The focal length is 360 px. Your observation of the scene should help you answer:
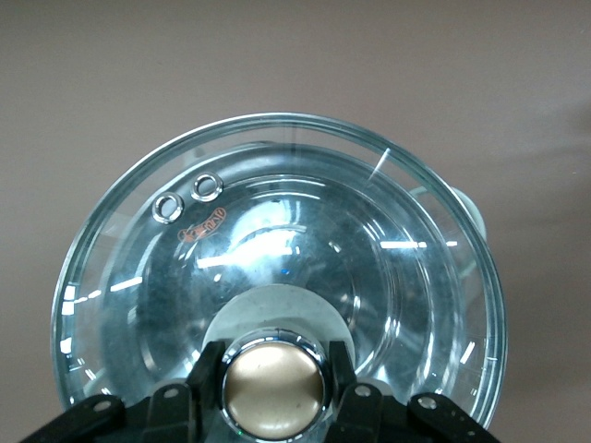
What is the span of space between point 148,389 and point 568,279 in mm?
411

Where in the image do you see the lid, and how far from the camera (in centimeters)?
(277,232), 17.5 centimeters

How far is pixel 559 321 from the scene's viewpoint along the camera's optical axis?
1.230 feet

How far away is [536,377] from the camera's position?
0.375 metres

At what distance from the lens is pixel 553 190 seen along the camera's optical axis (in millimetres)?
373

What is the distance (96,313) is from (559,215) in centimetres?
42.6

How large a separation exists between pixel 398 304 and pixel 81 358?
15.6cm

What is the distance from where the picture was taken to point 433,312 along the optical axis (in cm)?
17.7

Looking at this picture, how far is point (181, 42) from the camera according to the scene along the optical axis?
1.179 feet

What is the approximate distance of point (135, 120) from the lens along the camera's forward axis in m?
0.359

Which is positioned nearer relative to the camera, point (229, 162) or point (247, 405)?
point (247, 405)

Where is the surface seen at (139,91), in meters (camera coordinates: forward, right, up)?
(0.359, -0.160, 0.135)

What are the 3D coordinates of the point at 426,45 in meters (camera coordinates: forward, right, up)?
(0.367, 0.132, 0.186)

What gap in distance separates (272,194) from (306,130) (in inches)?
1.33

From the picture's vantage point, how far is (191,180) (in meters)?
0.170

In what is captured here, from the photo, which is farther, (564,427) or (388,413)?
(564,427)

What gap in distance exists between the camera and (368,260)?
17.9 cm

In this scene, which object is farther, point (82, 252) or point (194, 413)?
point (82, 252)
